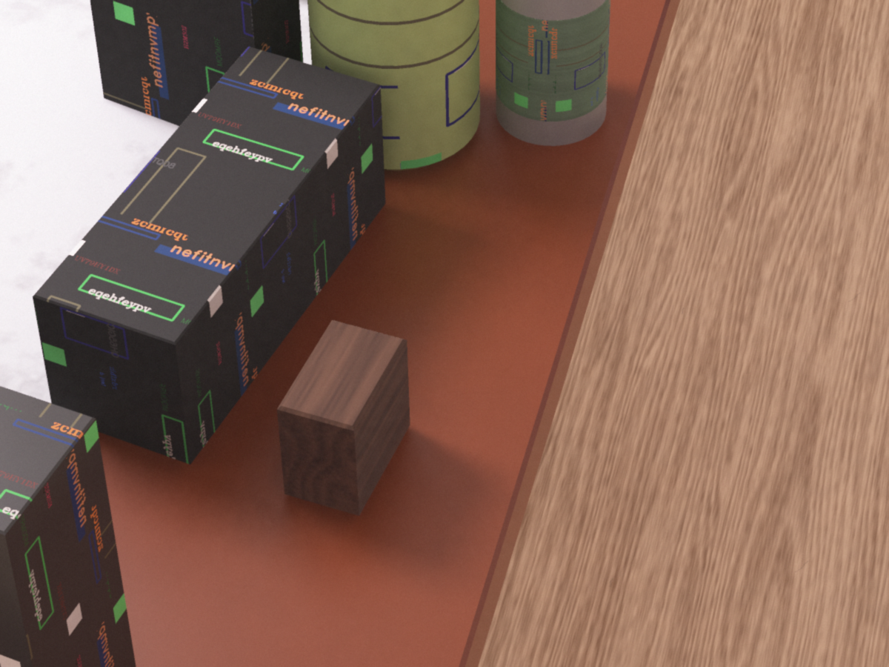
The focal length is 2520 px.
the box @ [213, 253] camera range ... 41in
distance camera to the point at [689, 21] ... 102in
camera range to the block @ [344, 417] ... 39in
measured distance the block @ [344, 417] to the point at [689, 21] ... 65in
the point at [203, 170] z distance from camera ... 43in
